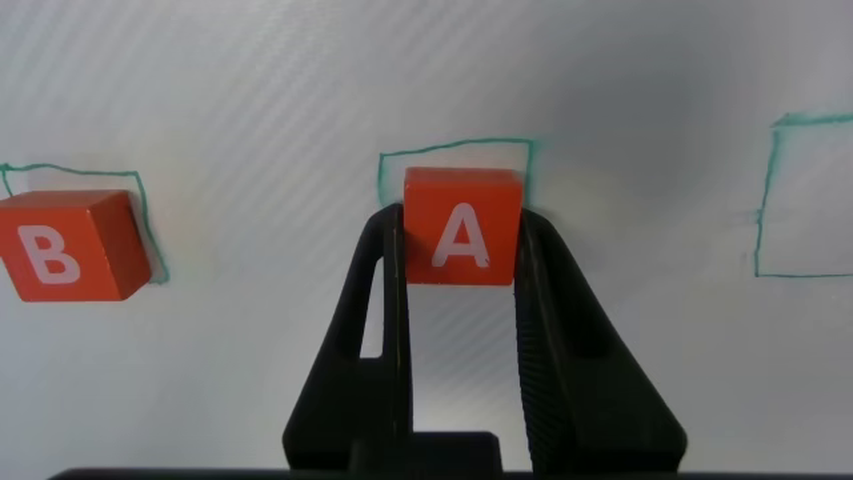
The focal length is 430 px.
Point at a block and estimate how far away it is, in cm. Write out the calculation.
Position in the image: (72, 252)
Edge pixels: (75, 191), (75, 300)
Apparent span = 300 - 191 = 109 px
True span ~ 3.1 cm
Distance from the camera = focal length * true span / apparent span = 430 * 3.1 / 109 = 12.2 cm
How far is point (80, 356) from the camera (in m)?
0.151
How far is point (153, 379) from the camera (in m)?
0.154
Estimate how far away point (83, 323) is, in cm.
14.5
